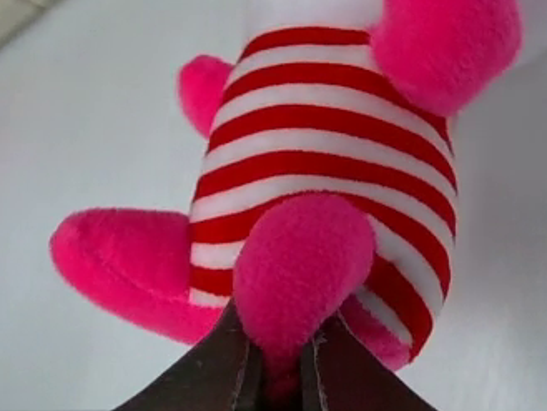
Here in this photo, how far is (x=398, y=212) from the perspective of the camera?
0.472 feet

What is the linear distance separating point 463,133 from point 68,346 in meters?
0.253

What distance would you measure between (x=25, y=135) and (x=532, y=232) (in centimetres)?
31.5

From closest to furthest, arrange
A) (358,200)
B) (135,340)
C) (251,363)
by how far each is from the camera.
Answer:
(251,363)
(358,200)
(135,340)

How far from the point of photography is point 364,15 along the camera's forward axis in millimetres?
159

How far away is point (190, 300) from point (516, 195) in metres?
0.153

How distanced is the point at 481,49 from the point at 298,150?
47 millimetres

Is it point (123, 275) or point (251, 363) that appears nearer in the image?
point (251, 363)

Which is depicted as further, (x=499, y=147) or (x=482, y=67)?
(x=499, y=147)

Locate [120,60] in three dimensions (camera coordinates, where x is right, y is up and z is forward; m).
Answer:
(-0.088, 0.084, 0.382)

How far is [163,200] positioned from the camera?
1.158 ft

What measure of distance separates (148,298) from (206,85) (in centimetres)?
7.6

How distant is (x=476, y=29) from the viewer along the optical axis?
14.0 centimetres

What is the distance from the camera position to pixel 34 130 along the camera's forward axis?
1.369 ft

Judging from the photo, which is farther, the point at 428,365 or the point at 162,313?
the point at 428,365

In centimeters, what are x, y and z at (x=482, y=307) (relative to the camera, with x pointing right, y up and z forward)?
(8.4, -4.1, 25.7)

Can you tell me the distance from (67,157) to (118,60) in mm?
67

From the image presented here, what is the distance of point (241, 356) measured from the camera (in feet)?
0.318

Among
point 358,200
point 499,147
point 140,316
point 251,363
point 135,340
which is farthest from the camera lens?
point 135,340

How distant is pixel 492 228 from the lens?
0.843ft

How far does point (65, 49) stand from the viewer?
409 mm

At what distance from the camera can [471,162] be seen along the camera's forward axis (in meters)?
0.265

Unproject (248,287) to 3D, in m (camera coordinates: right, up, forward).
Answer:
(-0.004, -0.014, 0.110)
